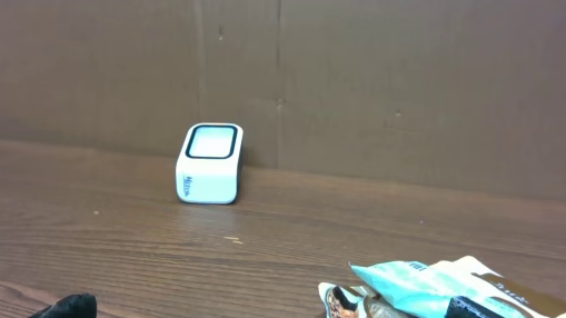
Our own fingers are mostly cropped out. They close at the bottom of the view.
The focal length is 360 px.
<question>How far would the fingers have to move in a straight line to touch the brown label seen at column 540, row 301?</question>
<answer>Approximately 36.6 cm</answer>
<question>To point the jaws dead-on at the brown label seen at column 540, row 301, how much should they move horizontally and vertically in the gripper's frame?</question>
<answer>Right: 25.9 cm; down: 17.2 cm</answer>
